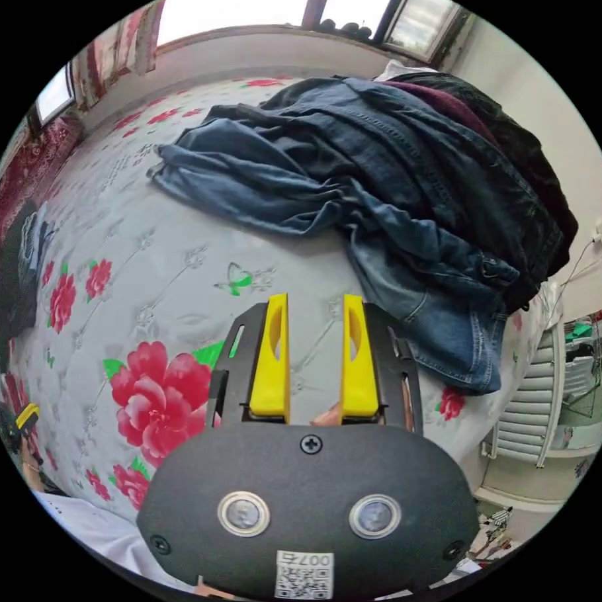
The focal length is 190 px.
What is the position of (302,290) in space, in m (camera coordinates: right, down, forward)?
(0.002, -0.013, 0.242)

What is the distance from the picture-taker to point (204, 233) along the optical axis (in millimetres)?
248

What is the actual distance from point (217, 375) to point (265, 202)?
0.844 feet

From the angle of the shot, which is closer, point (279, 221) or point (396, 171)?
point (396, 171)

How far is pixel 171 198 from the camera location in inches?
10.29

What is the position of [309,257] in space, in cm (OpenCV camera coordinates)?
(1.1, -6.1, 25.6)

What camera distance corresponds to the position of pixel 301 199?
0.26 metres

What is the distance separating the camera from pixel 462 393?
23.6 cm

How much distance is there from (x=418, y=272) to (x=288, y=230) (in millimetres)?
196

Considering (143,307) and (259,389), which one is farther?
(143,307)

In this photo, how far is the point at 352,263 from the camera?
260 millimetres

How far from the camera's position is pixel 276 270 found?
24.5 centimetres

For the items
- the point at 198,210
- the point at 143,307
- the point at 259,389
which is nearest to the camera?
the point at 259,389

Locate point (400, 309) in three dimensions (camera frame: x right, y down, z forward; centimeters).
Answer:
(13.7, 1.1, 23.4)

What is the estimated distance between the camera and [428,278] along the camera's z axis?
0.24 metres

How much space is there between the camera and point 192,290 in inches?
8.76

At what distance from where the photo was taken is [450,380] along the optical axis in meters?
0.22

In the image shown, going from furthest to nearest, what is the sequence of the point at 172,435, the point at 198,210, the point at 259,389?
the point at 198,210 > the point at 172,435 > the point at 259,389

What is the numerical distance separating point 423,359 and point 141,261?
44.9 cm

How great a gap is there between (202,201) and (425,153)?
1.112 ft

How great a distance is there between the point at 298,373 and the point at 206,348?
0.375 ft

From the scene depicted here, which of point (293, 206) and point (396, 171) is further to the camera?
point (293, 206)

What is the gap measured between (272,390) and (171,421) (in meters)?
0.22
